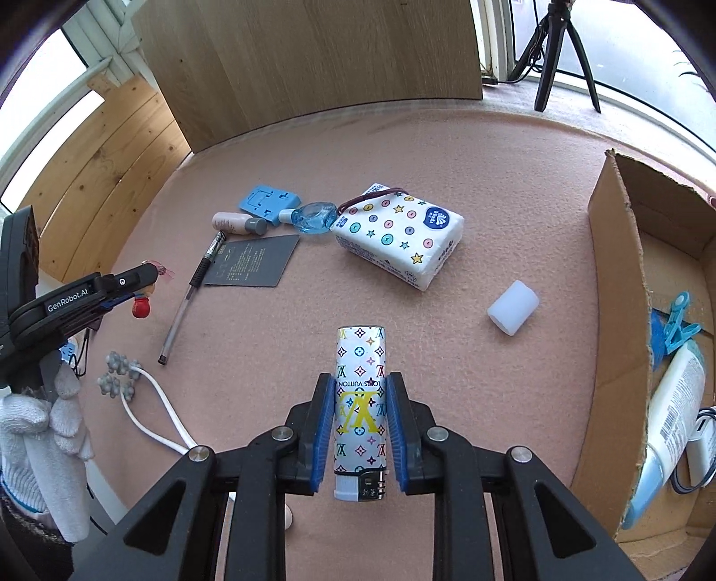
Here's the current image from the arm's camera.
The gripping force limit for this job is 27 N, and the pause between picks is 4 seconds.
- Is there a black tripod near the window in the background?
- Yes, a black tripod stands near the window.
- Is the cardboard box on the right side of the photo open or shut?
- The cardboard box is open at the top.
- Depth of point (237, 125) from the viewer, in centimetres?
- About 37.8 centimetres.
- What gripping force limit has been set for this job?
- 27 N
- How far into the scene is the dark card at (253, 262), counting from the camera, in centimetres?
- About 22.9 centimetres.
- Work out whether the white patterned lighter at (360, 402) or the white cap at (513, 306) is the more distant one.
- The white cap.
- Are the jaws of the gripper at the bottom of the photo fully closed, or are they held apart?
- Partly open, around an object
